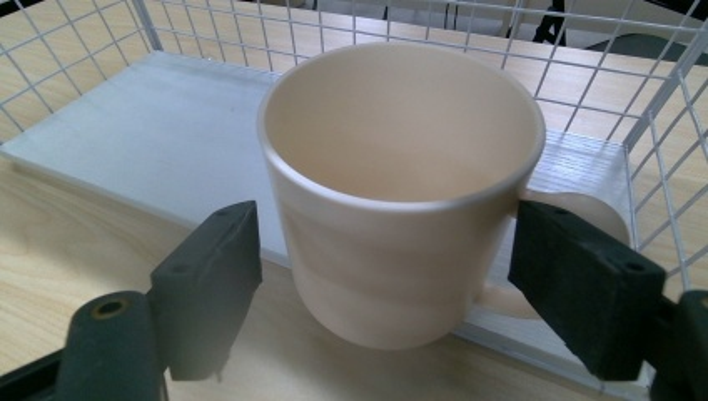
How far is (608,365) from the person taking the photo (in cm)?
7.0

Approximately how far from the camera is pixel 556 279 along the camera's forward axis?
0.082m

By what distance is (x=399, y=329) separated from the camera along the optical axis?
12.5cm

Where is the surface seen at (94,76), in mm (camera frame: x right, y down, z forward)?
(-251, -120, 349)

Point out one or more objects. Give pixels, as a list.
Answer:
- cream ceramic mug [401,192]

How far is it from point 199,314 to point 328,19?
403mm

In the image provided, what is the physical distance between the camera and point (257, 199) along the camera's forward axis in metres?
0.208

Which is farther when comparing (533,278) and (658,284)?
(533,278)

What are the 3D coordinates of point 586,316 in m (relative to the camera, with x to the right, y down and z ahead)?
(0.048, 0.024, 0.074)

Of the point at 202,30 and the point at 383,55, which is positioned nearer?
the point at 383,55

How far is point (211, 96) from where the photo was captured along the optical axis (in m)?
0.285

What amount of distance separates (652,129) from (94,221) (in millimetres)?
329

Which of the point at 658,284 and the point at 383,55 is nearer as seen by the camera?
the point at 658,284

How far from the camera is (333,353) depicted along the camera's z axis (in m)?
0.165

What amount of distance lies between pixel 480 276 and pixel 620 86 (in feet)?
0.952

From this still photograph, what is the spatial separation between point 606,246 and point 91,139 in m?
0.302

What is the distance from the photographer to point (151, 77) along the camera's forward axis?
30.9 cm

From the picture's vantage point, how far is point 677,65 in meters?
0.190
